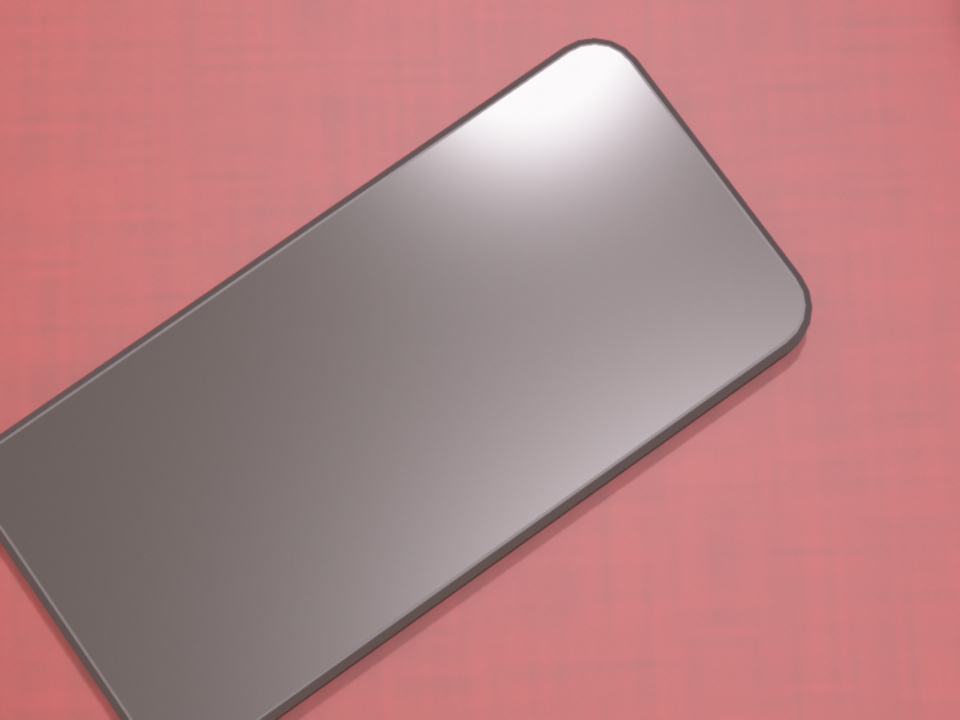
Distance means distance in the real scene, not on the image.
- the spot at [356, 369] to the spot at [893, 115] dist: 4.5in
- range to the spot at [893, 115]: 16.4in
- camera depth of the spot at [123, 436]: 15.6in
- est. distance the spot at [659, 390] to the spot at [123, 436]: 3.9in
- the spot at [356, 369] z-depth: 15.7in
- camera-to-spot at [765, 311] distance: 15.8in
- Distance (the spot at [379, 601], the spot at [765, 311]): 3.5in
